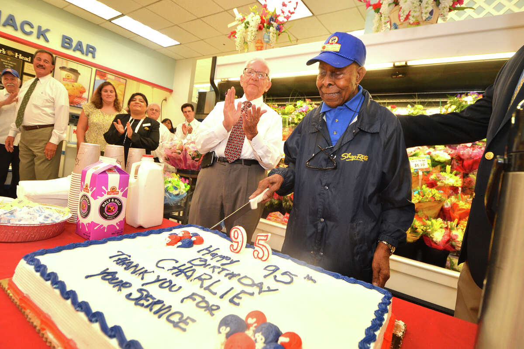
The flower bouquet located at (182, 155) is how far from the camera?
Maybe 2281 millimeters.

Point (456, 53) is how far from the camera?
Maybe 1649 millimeters.

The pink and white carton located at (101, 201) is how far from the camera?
Maybe 1037 millimeters.

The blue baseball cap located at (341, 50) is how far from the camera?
Maybe 1211 millimeters.

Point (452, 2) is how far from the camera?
Maybe 1775 millimeters.

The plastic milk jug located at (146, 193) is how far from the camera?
Maybe 1211 millimeters.

